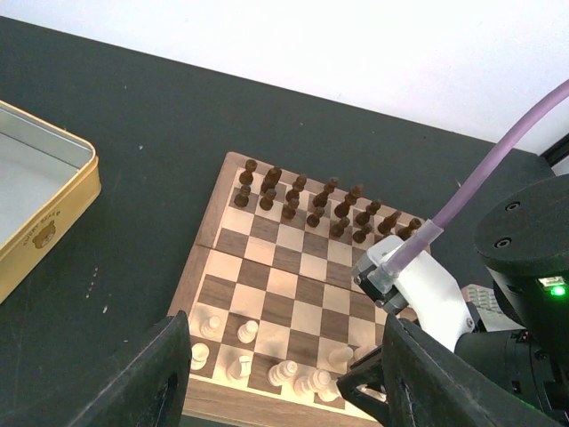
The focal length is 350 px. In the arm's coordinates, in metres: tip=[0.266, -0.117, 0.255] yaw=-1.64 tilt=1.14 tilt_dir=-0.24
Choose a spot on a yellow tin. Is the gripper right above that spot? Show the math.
Yellow tin: at (50, 182)
Where the gripper would land: below the image
Gap right in the image ≈ -0.173 m
Gap up in the image ≈ 0.207 m
Image right, in the arm's axes = (cos(yaw), sin(yaw)) = (cos(-1.64), sin(-1.64)) = (-0.069, -0.998)
Image up, in the arm's axes = (-sin(yaw), cos(yaw)) = (0.998, -0.069)
Move = gap right × image right + gap up × image up = -0.173 × (-0.069, -0.998) + 0.207 × (0.998, -0.069) = (0.219, 0.158) m
Goal = tip + move = (0.266, -0.117) + (0.219, 0.158) = (0.485, 0.041) m
Distance to move = √(0.219² + 0.158²) = 0.270 m
Lined up (within 0.02 m)? 0.270 ≥ 0.02, so no
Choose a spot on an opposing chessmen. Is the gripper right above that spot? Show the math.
Opposing chessmen: at (342, 209)
Where the gripper would land: below the image
Gap right in the image ≈ 0.144 m
Gap up in the image ≈ 0.236 m
Image right, in the arm's axes = (cos(yaw), sin(yaw)) = (cos(-1.64), sin(-1.64)) = (-0.069, -0.998)
Image up, in the arm's axes = (-sin(yaw), cos(yaw)) = (0.998, -0.069)
Move = gap right × image right + gap up × image up = 0.144 × (-0.069, -0.998) + 0.236 × (0.998, -0.069) = (0.226, -0.160) m
Goal = tip + move = (0.266, -0.117) + (0.226, -0.160) = (0.492, -0.277) m
Distance to move = √(0.226² + (-0.160)²) = 0.277 m
Lined up (within 0.02 m)? 0.277 ≥ 0.02, so no
